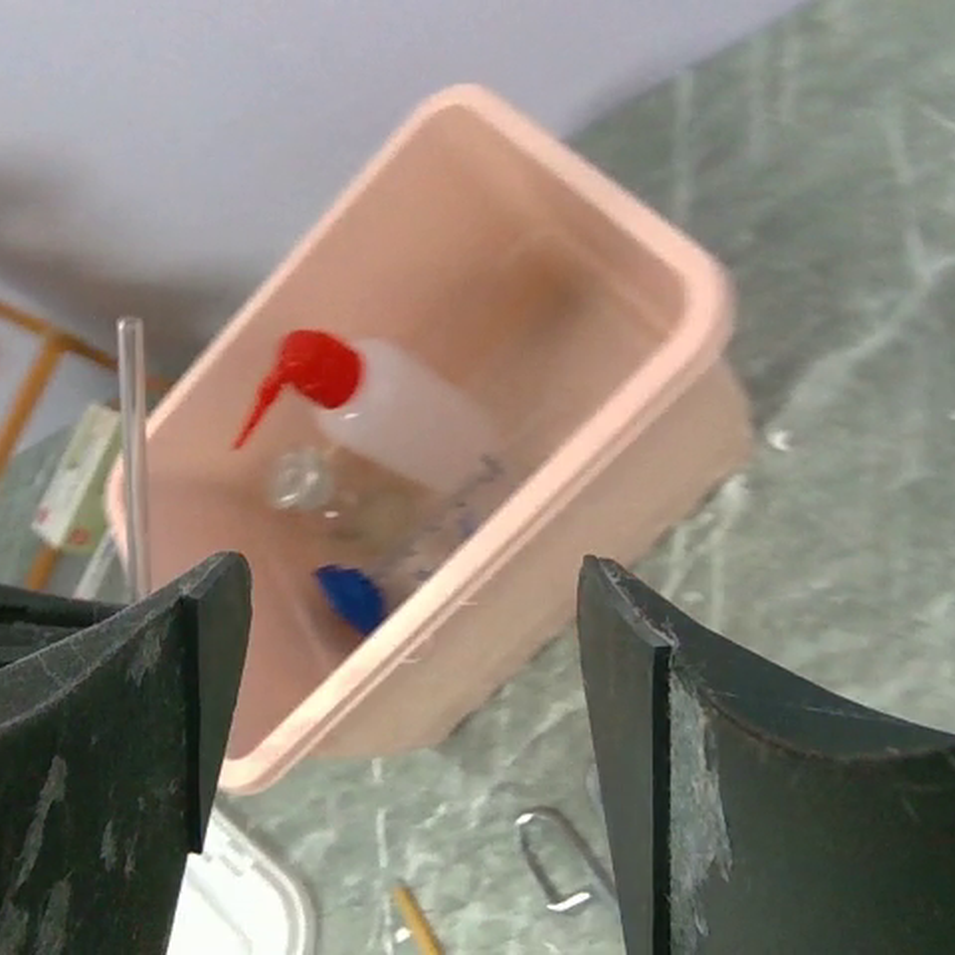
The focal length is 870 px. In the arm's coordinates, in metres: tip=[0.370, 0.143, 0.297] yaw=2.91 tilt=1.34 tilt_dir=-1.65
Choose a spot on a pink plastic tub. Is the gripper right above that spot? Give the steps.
Pink plastic tub: at (484, 257)
Where the gripper would land: (809, 750)
Offset right in the image ≈ -0.117 m
Offset up in the image ≈ 0.269 m
Image right, in the arm's axes = (cos(yaw), sin(yaw)) = (cos(2.91), sin(2.91)) = (-0.973, 0.230)
Image up, in the arm's axes = (-sin(yaw), cos(yaw)) = (-0.230, -0.973)
Move = offset right × image right + offset up × image up = -0.117 × (-0.973, 0.230) + 0.269 × (-0.230, -0.973) = (0.052, -0.289) m
Goal = tip + move = (0.370, 0.143) + (0.052, -0.289) = (0.422, -0.146) m
Length of the move = √(0.052² + (-0.289)²) = 0.294 m
Lined up (within 0.02 m)? 0.294 ≥ 0.02, so no
